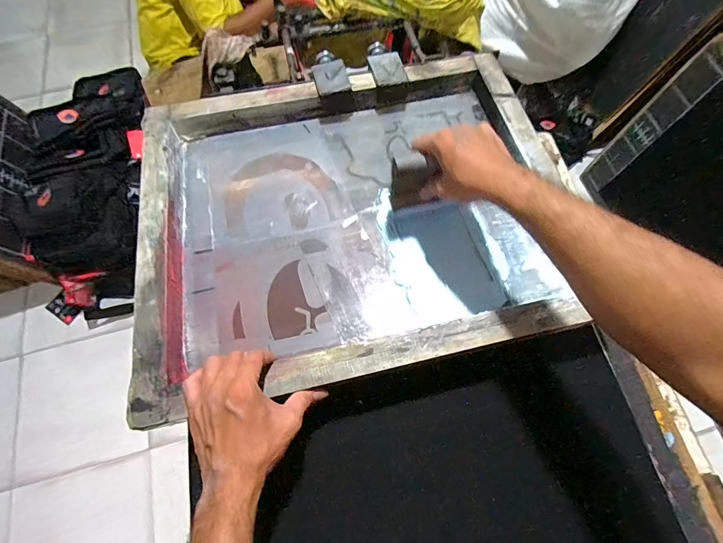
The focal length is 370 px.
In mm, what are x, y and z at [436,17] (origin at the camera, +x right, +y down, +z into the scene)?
(132, -446, 646)

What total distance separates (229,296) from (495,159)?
359mm

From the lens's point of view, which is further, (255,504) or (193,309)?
(193,309)

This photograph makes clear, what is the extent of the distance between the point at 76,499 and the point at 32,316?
580 millimetres

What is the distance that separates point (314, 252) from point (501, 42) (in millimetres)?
1101

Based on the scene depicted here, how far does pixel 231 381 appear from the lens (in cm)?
35.6

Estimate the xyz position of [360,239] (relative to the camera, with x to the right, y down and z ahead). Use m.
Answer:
(-0.001, -0.044, 0.519)

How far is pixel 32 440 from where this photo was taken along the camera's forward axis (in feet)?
3.775

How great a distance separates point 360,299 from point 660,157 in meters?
1.184

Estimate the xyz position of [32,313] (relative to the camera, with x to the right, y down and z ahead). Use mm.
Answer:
(-1060, 134, 1233)

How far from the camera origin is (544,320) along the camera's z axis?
1.404ft

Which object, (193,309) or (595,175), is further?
(595,175)

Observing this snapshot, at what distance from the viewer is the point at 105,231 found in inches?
45.98

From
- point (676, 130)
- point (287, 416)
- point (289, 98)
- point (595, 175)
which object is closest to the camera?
point (287, 416)

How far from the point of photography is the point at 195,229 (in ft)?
1.739

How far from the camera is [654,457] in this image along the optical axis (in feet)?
1.446

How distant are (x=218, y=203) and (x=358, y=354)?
1.029ft

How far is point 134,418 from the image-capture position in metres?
0.393

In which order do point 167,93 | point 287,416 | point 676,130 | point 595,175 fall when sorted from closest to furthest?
point 287,416
point 167,93
point 676,130
point 595,175

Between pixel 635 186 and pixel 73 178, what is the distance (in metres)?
1.775

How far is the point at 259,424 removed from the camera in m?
0.343

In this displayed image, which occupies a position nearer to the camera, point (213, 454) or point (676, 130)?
point (213, 454)

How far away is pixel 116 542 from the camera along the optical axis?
1.058 meters
